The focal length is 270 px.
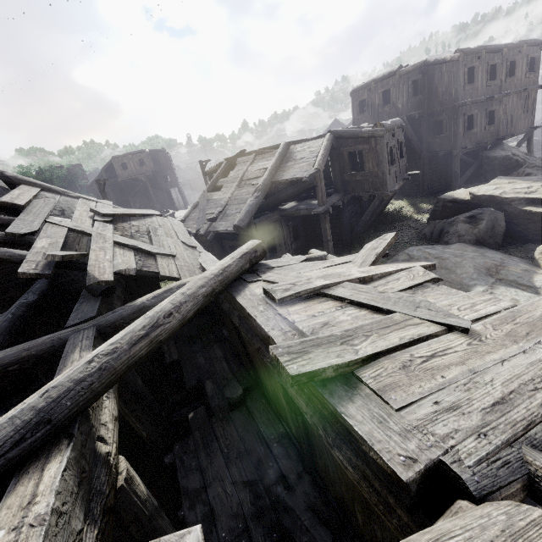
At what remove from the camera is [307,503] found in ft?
13.7

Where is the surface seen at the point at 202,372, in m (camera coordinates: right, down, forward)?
(-1.89, 2.80, 7.50)

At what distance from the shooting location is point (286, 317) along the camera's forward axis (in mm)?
3416

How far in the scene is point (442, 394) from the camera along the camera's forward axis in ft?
6.96

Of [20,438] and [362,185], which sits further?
[362,185]

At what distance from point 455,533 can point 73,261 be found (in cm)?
553

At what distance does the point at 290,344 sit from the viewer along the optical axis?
8.63 feet

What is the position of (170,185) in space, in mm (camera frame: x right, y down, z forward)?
(-15264, -13074, 41219)

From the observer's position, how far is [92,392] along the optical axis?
8.89 feet

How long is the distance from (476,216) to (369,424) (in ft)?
41.1

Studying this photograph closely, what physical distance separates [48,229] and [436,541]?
6735 mm

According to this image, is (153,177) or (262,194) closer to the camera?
(262,194)

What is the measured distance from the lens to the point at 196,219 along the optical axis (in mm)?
14219

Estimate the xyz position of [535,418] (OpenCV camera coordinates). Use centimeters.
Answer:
(184, 103, 189)

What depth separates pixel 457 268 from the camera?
8922 millimetres

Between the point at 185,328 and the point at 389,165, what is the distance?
1176 cm

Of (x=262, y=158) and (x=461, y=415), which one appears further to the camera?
(x=262, y=158)

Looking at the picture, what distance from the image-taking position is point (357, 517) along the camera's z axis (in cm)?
322

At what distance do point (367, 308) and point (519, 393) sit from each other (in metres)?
1.63

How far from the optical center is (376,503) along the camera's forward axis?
196 centimetres

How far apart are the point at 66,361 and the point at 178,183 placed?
139 feet

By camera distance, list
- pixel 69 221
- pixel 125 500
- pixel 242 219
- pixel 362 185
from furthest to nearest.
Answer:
pixel 362 185
pixel 242 219
pixel 69 221
pixel 125 500

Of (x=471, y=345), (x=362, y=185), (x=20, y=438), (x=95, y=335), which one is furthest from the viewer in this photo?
(x=362, y=185)
